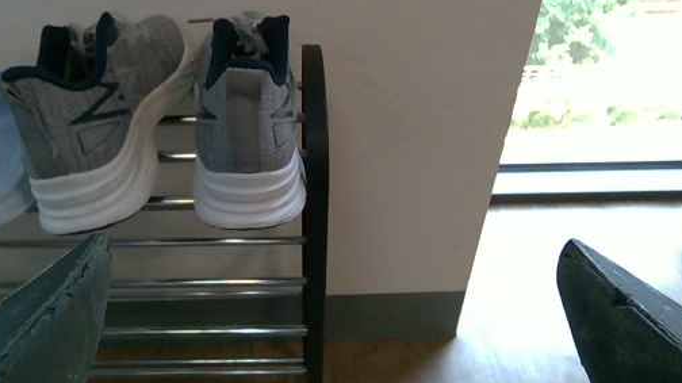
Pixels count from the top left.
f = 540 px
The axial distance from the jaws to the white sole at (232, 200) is 0.22 metres.
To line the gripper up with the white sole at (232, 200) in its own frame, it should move 0.05 metres to the left and 0.15 metres down.
